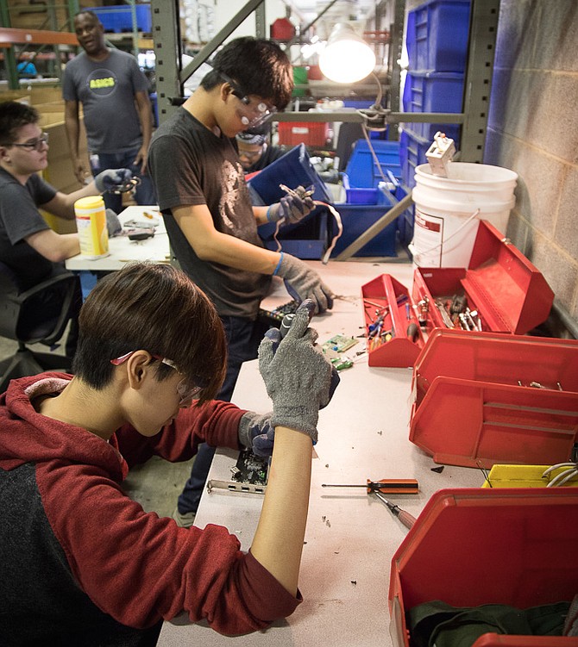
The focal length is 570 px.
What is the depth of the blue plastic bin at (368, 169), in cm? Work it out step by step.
Edges: (345, 170), (401, 170)
Physical span ≈ 32.9 cm
Apparent span = 401 - 345 = 56 px
Depth = focal length · physical span / apparent span = 570 · 32.9 / 56 = 334.9 cm
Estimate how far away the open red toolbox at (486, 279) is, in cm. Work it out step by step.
Edges: (412, 293), (553, 293)
Physical span ≈ 36.5 cm
Apparent span = 553 - 412 = 141 px
Depth = focal length · physical span / apparent span = 570 · 36.5 / 141 = 147.6 cm
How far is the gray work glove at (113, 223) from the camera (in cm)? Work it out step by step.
Edges: (109, 208), (114, 237)
Physical span ≈ 12.6 cm
Apparent span = √((114 - 109)² + (237 - 208)²) = 29 px
Depth = focal length · physical span / apparent span = 570 · 12.6 / 29 = 247.7 cm
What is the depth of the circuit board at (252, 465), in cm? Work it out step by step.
Edges: (234, 466), (268, 471)
Physical span ≈ 6.2 cm
Apparent span = √((268 - 234)² + (471 - 466)²) = 34 px
Depth = focal length · physical span / apparent span = 570 · 6.2 / 34 = 103.9 cm
